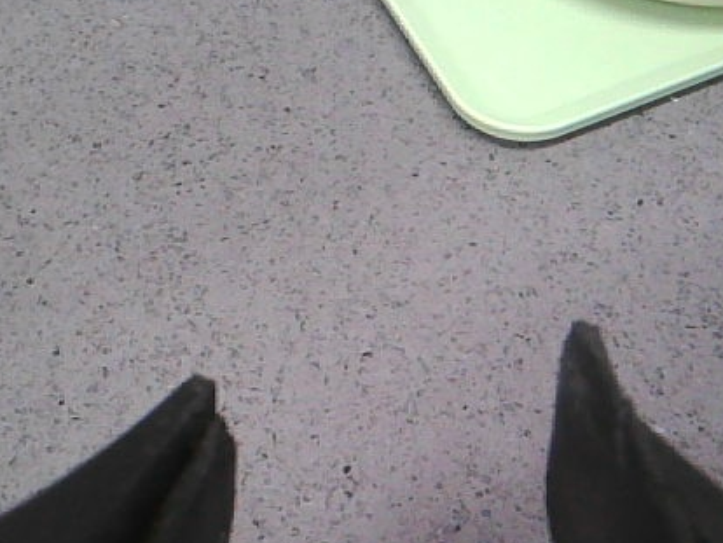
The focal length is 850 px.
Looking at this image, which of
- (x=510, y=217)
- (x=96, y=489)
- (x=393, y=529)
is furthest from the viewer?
(x=510, y=217)

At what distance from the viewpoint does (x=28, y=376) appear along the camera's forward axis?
30.3 centimetres

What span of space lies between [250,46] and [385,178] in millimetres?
96

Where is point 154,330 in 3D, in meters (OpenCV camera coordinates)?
(-0.073, 0.021, 0.310)

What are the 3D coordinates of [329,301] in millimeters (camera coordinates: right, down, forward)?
(-12, 11, 313)

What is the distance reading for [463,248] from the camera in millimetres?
323

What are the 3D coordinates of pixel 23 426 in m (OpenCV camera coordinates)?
(-0.111, 0.051, 0.293)

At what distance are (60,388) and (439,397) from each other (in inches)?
5.08

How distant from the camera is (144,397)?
297 millimetres

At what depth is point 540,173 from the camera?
34.0 cm

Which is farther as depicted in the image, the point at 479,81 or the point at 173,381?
the point at 479,81

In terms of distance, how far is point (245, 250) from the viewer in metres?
0.326

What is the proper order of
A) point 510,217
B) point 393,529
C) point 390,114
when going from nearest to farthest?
1. point 393,529
2. point 510,217
3. point 390,114

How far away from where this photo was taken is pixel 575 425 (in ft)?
0.360

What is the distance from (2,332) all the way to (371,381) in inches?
5.18

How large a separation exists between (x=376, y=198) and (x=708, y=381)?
0.456 ft

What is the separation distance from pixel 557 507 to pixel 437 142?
25.0 centimetres

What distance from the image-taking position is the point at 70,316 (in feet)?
1.032

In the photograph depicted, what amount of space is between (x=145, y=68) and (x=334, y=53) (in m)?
0.082

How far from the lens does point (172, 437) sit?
0.321ft

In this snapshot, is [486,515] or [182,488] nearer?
[182,488]

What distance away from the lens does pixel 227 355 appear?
0.996 feet
